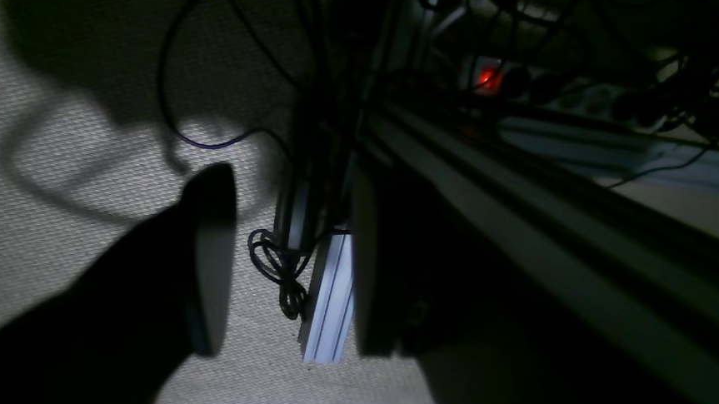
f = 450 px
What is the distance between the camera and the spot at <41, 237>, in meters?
0.557 meters.

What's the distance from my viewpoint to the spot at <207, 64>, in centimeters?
52.7 centimeters.

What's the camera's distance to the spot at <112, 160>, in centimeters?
54.0 centimeters.

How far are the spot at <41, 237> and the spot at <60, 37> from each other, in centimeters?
26.0 centimeters.

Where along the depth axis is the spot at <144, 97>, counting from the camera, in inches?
20.5 inches.

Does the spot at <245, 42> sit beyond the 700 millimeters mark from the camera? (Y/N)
N.

